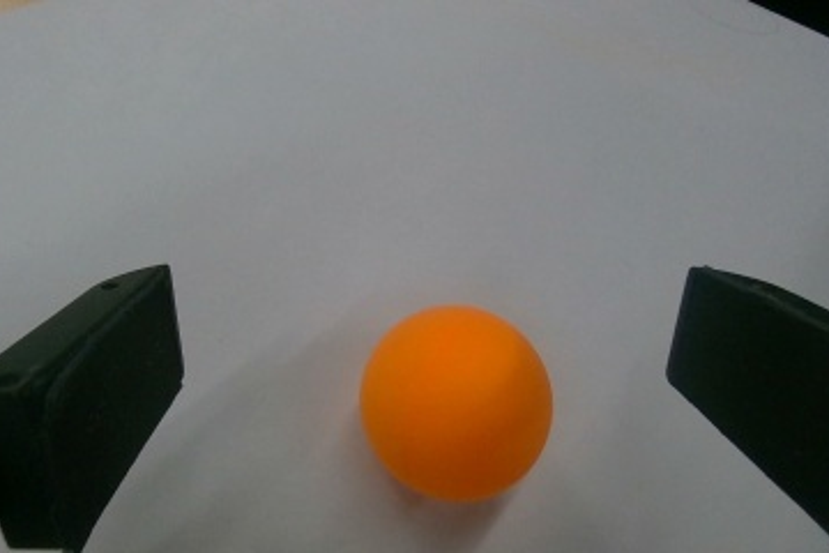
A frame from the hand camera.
The width across the ball at (454,402) works out to 38 millimetres.
The ball at (454,402) lies at roughly 94 millimetres from the camera.
